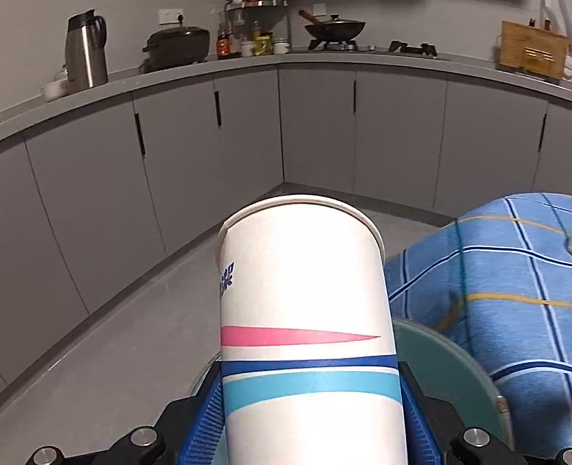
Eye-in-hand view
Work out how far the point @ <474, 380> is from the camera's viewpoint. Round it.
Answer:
Maybe 0.21 meters.
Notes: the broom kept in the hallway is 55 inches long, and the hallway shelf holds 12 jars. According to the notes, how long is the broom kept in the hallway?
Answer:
The broom is 55 inches long.
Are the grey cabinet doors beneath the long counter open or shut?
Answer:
Shut
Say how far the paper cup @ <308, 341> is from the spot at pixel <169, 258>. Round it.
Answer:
Just about 1.38 meters.
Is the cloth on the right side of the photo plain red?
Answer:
No
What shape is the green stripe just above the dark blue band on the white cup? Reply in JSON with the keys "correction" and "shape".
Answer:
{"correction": "the stripe above the dark blue band is pink, not green", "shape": "a wedge tapering to a point"}
